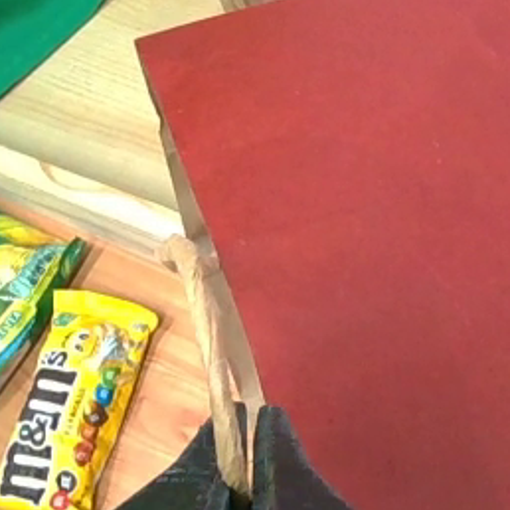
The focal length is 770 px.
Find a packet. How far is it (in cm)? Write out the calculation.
Position in the image: (74, 416)
Edge pixels: (29, 393), (121, 423)
Size in pixels = √((121 - 29)² + (423 - 393)²) = 97 px
Actual size ≈ 5.0 cm
Distance from the camera = focal length · actual size / size in pixels = 770 · 5.0 / 97 = 39.7 cm
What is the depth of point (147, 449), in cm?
40.3
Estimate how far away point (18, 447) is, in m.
0.39
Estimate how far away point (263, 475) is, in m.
0.10
